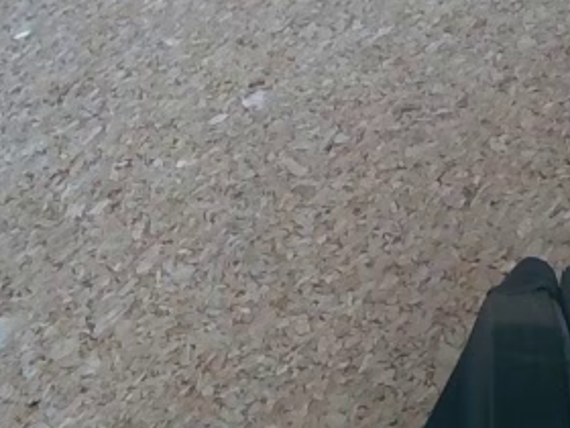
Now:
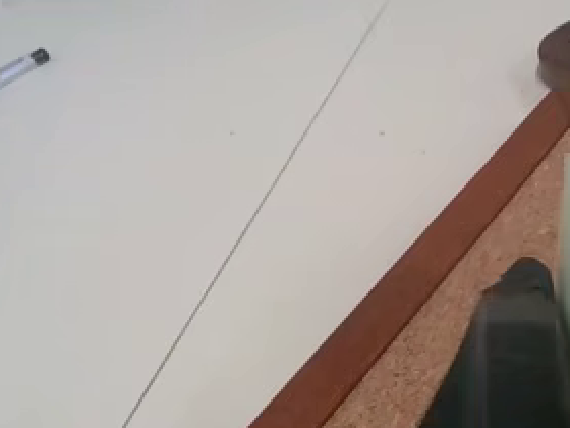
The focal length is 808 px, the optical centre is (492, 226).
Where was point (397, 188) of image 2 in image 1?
out of view
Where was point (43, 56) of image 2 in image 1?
out of view
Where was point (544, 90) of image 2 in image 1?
out of view
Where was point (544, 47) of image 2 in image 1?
out of view
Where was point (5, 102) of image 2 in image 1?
out of view
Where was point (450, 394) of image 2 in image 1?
on the gripper
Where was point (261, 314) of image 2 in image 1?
out of view
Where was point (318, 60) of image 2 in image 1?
out of view
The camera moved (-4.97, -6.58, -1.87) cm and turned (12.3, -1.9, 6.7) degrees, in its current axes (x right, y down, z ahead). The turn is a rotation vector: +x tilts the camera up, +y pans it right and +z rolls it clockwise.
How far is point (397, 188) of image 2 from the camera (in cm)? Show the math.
Same point in image 1: out of view, so can't triangulate
Depth ≈ 30.3 cm
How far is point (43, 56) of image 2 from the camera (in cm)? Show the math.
Same point in image 1: out of view, so can't triangulate
Depth ≈ 47.1 cm
